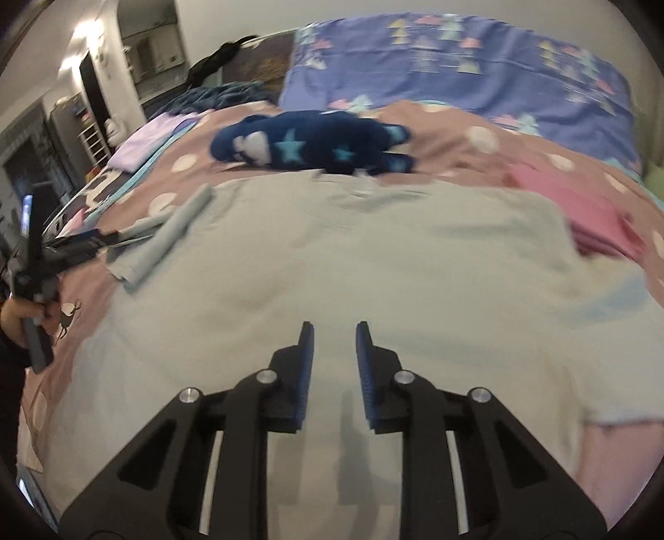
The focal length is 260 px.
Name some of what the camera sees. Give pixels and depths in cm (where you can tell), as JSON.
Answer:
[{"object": "blue patterned pillow", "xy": [456, 62], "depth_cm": 59.3}, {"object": "pink folded cloth", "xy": [581, 207]}, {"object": "pale grey-green shirt", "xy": [332, 258], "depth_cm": 21.5}]

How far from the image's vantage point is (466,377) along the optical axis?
0.129 m

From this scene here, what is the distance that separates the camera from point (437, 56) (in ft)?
2.005

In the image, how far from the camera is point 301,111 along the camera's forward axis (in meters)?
0.363

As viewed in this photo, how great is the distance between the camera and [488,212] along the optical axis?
210mm

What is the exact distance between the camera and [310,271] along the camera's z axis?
209mm

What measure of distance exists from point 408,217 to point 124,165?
854 mm

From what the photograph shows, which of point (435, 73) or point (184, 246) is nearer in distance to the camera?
point (184, 246)

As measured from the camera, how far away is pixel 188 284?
22.0cm

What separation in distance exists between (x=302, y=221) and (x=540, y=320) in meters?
0.232

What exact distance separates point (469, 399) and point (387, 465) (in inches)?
3.33

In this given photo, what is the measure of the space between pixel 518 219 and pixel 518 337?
11.5 centimetres

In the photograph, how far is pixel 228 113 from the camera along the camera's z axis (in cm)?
61.4

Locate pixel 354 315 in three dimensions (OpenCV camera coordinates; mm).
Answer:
(14, 36, 175)

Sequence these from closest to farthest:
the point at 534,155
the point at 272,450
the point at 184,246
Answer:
the point at 272,450 → the point at 184,246 → the point at 534,155

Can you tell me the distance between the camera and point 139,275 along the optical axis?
0.226 m

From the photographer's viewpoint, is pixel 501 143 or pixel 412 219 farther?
pixel 501 143

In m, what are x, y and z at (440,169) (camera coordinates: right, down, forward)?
(0.201, -0.177, 0.425)
